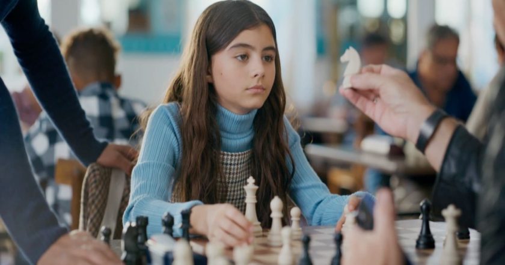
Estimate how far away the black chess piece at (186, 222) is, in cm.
150.6
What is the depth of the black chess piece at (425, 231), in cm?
157.5
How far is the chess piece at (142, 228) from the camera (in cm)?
147.4
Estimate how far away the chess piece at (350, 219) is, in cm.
164.3
